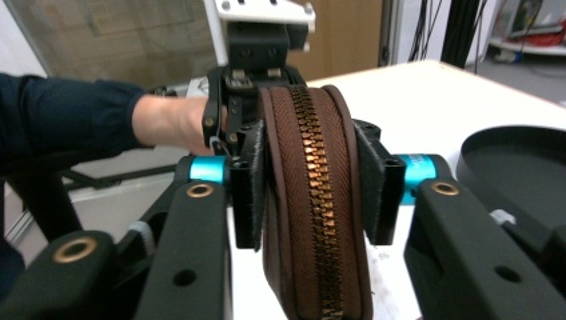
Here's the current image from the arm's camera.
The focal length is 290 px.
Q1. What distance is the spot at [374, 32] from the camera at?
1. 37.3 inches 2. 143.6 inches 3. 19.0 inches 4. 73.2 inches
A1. 4

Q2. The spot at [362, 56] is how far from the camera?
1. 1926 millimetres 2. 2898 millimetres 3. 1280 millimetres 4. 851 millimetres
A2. 1

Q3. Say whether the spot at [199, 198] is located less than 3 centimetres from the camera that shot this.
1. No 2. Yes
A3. 1

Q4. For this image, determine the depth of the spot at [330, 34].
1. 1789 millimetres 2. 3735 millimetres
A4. 1

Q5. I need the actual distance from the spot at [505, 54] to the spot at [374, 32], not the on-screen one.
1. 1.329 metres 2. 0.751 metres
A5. 1

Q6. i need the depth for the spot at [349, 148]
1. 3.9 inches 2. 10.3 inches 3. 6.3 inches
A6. 1

